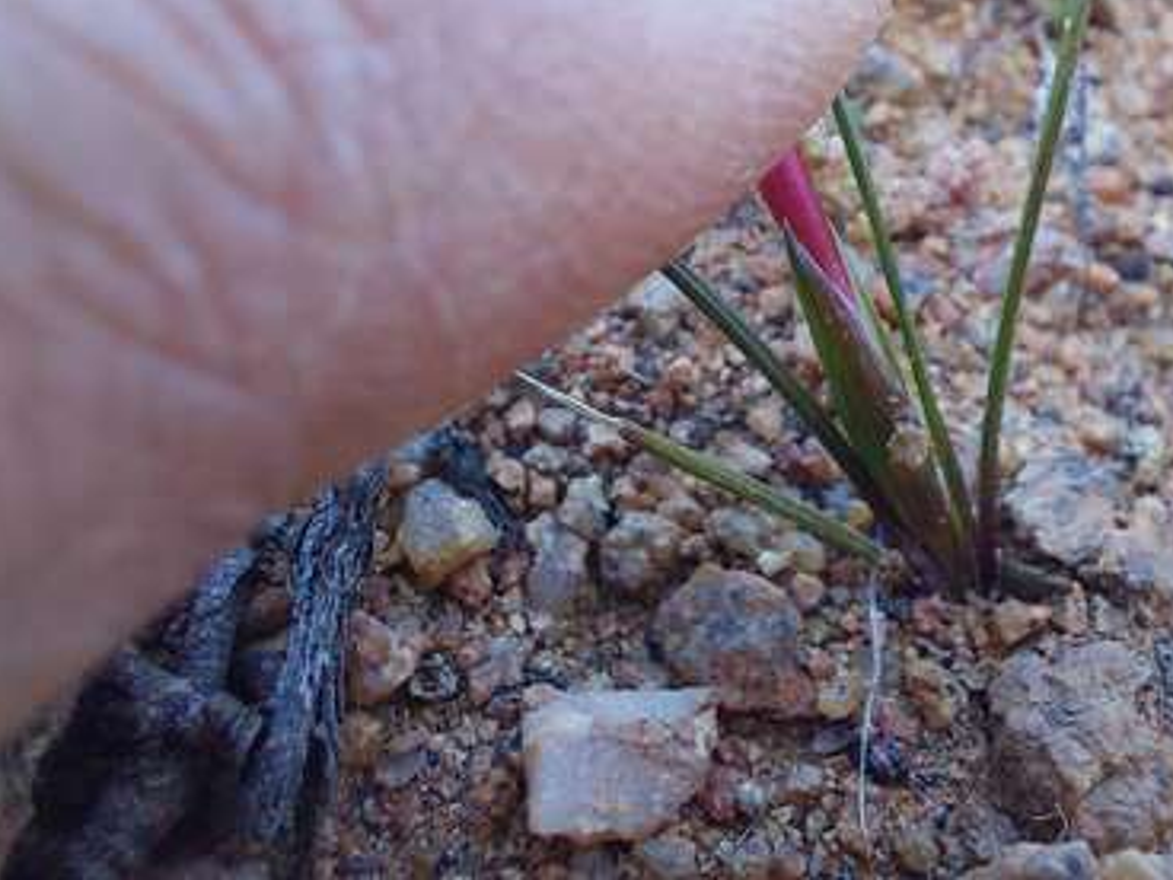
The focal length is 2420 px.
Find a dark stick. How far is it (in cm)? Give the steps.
Position in the image: (310, 674)
Opposite edges: (269, 852), (361, 470)
Size in pixels = sqrt((361 - 269)^2 + (852 - 470)^2) = 393 px
True size: about 1.9 cm
Depth = focal length * true size / size in pixels = 2420 * 1.9 / 393 = 11.7 cm
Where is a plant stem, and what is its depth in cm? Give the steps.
Position in the image: (906, 330)
Opposite edges: (839, 97), (970, 553)
Size in pixels = sqrt((970 - 839)^2 + (553 - 97)^2) = 474 px
True size: about 2.5 cm
Depth = focal length * true size / size in pixels = 2420 * 2.5 / 474 = 12.8 cm
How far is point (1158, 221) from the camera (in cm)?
15.1
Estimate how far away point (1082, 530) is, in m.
0.131
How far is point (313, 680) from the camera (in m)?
0.114
